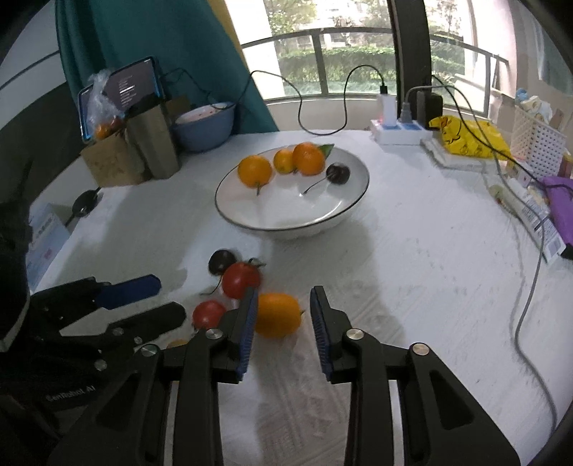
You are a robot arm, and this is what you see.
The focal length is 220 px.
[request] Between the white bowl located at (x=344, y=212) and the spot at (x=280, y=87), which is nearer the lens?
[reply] Going with the white bowl located at (x=344, y=212).
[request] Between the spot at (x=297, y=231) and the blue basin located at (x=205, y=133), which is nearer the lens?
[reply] Going with the spot at (x=297, y=231).
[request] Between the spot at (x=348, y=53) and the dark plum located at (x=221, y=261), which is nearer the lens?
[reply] Going with the dark plum located at (x=221, y=261).
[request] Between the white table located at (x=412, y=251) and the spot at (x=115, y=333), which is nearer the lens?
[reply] Going with the spot at (x=115, y=333).
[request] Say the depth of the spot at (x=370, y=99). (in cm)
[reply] About 142.5cm from the camera.
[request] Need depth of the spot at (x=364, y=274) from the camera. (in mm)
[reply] Depth: 172mm.
